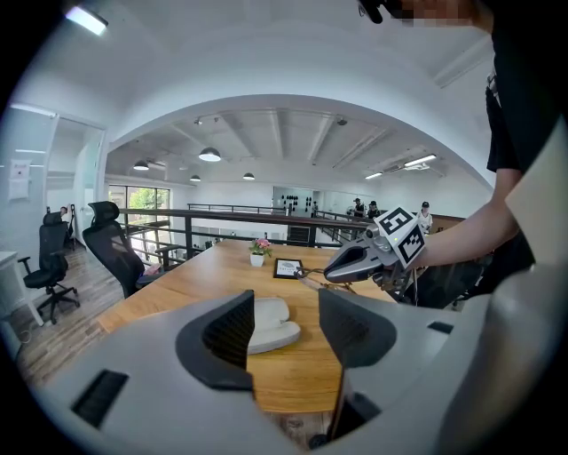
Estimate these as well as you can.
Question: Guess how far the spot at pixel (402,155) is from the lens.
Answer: 3.425 metres

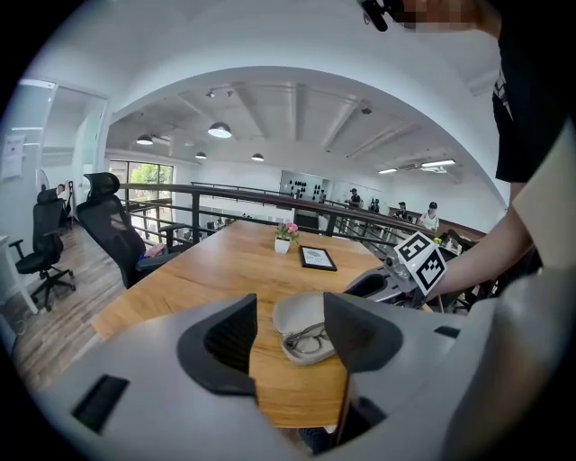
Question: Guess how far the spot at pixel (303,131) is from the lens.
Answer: 4.481 metres

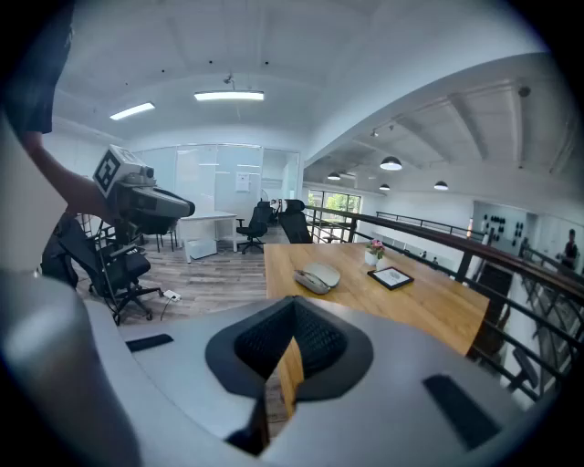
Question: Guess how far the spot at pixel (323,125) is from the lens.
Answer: 2.330 metres

